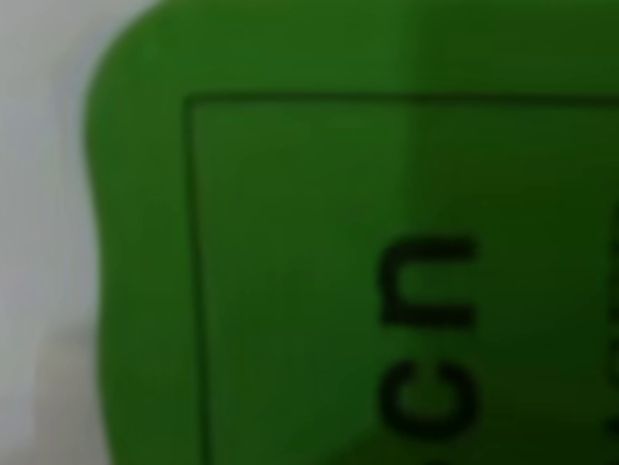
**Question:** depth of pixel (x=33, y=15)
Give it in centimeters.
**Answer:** The depth is 12 centimeters.

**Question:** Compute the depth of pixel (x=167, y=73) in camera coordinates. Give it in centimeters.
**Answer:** 8 centimeters.

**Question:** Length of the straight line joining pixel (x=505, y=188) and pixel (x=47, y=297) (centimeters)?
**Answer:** About 6 centimeters apart.

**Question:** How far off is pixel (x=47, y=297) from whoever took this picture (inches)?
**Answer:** Somewhere near 5 inches.

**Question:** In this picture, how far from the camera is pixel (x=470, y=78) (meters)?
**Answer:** About 0.08 meters from the camera.

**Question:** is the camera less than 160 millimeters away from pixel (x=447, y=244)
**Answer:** Yes

